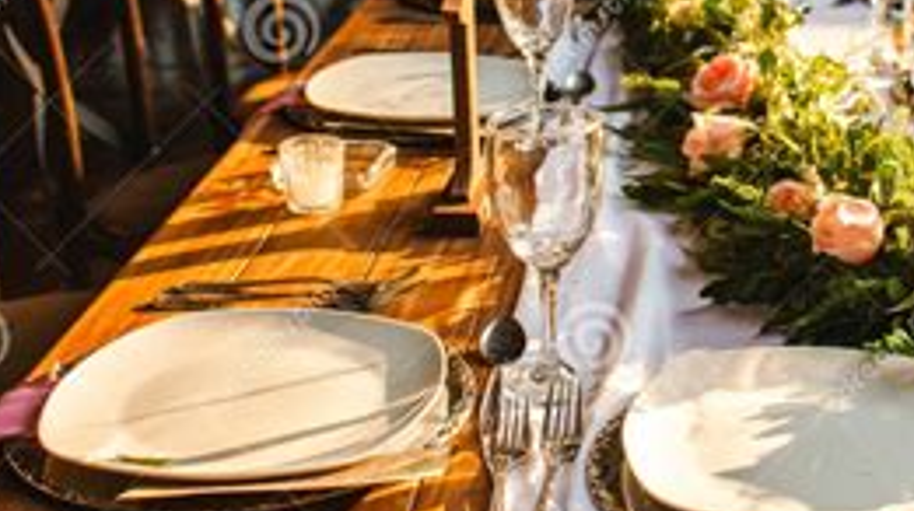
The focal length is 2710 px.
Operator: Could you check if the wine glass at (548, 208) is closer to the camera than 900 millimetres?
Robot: No.
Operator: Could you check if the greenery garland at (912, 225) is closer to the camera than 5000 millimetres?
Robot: Yes.
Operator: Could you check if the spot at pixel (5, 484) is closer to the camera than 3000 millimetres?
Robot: Yes.
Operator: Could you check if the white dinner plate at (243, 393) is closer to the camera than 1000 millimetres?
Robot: No.
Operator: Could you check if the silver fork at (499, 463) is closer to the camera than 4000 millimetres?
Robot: Yes.
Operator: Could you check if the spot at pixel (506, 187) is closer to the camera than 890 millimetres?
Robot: No.
